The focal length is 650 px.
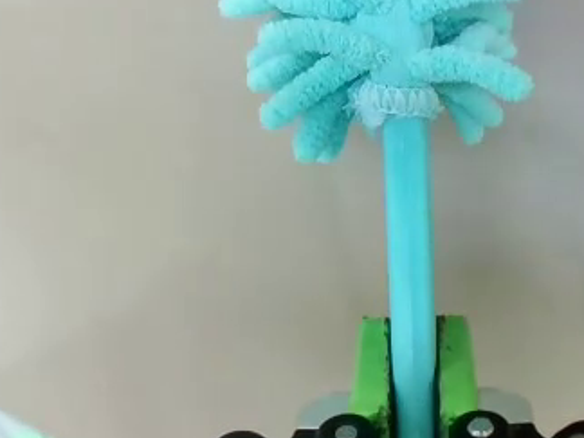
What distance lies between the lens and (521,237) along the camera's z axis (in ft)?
0.889

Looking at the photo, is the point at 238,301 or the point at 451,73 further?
the point at 238,301

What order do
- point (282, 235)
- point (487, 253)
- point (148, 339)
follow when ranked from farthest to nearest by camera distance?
1. point (148, 339)
2. point (282, 235)
3. point (487, 253)

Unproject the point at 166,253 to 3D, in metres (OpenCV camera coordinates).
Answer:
(-0.062, 0.017, 0.319)

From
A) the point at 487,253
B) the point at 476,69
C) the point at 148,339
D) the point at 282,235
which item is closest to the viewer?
the point at 476,69

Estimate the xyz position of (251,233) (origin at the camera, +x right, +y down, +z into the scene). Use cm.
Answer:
(-1.9, 0.7, 30.5)

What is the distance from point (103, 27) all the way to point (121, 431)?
216 mm

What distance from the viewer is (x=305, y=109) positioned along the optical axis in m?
0.124

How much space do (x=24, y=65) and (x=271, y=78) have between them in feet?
0.844

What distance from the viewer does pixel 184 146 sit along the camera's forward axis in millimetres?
309

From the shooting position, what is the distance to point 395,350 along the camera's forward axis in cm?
12.6

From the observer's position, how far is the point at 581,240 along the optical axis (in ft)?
0.866

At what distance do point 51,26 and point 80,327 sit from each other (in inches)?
6.35

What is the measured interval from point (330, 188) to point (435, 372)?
0.171 metres

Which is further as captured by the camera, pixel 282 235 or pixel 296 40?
pixel 282 235

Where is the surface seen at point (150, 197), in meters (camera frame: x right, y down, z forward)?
(-0.070, -0.010, 0.317)

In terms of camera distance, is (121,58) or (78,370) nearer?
(121,58)

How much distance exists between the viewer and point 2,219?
34.7 cm

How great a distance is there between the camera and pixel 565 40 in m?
0.253

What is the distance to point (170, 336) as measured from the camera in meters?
0.325

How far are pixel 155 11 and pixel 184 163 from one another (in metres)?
0.076

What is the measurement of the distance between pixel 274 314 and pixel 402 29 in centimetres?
21.1

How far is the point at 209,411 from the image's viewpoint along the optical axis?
325 mm
